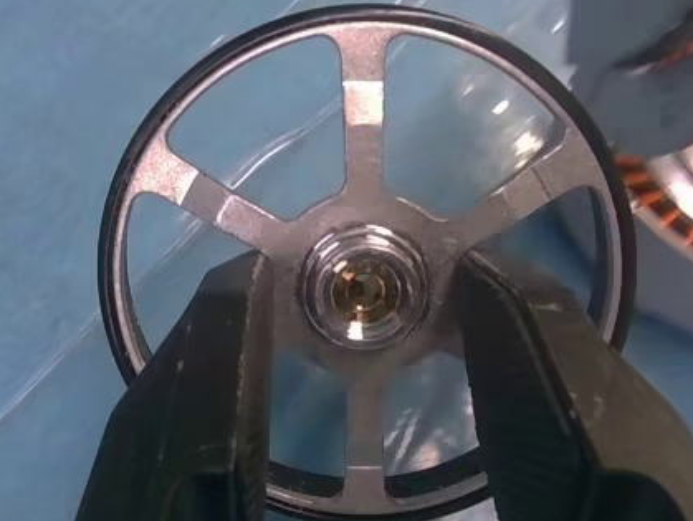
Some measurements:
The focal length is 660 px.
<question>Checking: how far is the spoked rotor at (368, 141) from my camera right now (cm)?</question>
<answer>9.4cm</answer>
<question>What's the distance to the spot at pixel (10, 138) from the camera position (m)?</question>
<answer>0.171m</answer>
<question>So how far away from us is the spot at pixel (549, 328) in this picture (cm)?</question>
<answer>7.3cm</answer>
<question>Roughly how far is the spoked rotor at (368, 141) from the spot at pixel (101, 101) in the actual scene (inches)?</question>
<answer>4.6in</answer>
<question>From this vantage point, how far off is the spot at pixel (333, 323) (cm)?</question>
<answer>9.7cm</answer>
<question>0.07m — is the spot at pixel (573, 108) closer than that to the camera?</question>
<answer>no</answer>
